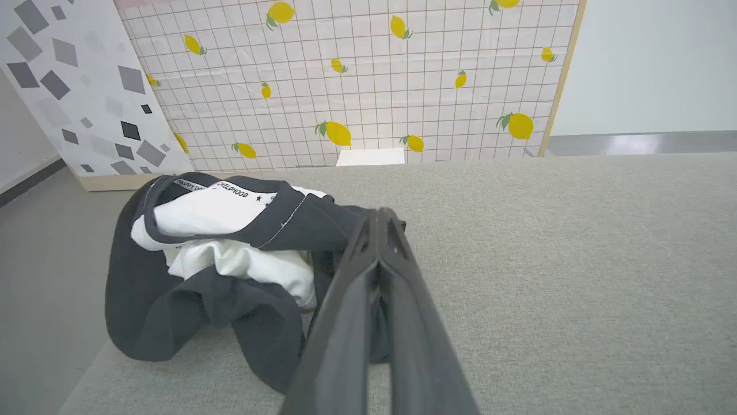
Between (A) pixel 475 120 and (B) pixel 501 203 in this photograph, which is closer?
(B) pixel 501 203

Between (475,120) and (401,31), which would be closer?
(401,31)

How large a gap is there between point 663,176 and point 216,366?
21.94 inches

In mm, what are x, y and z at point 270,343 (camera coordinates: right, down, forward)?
(-70, 108, 207)

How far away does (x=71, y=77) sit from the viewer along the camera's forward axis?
2.900 ft

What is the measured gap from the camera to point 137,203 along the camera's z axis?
0.246 meters

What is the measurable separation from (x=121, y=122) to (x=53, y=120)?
0.278m

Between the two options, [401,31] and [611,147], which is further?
[611,147]

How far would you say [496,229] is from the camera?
30.4 centimetres

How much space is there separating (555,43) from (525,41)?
8.3 cm

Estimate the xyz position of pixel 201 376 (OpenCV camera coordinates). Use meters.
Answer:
(-0.129, 0.141, 0.216)

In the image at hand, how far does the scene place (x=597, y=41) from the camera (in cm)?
89.7

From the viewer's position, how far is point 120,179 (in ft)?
3.738

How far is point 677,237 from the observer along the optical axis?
26.7 cm

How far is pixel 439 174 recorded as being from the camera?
16.27 inches

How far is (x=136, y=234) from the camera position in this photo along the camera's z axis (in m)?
0.232

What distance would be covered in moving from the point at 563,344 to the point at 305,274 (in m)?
0.202

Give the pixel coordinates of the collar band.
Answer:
(230, 192)
